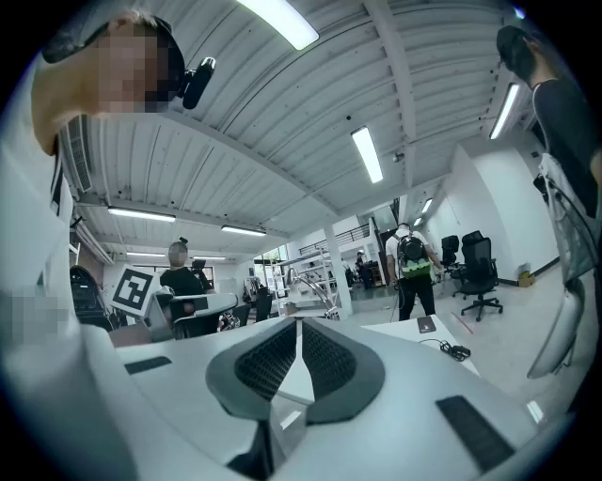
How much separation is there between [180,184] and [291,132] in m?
1.911

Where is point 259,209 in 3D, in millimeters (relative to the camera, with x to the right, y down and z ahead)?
(-906, -816, 3158)

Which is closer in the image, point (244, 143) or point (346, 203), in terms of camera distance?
point (244, 143)

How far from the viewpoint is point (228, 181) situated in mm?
2119

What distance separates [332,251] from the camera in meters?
3.872

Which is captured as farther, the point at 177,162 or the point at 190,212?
the point at 190,212

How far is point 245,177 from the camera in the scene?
83.23 inches

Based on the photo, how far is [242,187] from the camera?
2.325 m

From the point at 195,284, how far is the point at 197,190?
6.047 ft

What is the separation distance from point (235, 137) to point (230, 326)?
2091 mm

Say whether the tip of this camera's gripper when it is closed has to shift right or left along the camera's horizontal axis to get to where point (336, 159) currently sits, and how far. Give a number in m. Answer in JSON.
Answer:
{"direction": "right", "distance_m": 0.627}

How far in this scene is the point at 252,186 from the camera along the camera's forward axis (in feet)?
7.779

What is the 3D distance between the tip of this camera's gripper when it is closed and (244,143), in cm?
210.6

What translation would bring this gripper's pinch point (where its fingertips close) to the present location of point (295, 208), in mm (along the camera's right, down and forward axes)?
(-60, -964, 3296)

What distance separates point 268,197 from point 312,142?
1410 mm

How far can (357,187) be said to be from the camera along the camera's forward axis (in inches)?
116.32

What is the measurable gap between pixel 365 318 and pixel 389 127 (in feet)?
12.071

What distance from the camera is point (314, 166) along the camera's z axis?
2.195m

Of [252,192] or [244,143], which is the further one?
[252,192]

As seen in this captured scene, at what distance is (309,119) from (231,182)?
1.544 metres

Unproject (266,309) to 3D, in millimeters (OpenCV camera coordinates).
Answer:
(-560, 1130, 2353)

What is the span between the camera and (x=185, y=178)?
177.3cm

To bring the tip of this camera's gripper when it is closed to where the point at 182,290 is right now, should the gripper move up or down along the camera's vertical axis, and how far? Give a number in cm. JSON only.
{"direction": "down", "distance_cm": 33.2}

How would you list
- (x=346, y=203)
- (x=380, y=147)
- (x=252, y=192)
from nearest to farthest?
1. (x=380, y=147)
2. (x=252, y=192)
3. (x=346, y=203)

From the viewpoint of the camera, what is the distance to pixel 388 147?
6.155 ft

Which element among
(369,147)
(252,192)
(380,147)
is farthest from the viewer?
(252,192)

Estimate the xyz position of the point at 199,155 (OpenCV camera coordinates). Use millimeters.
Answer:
(-1326, -1213, 1501)
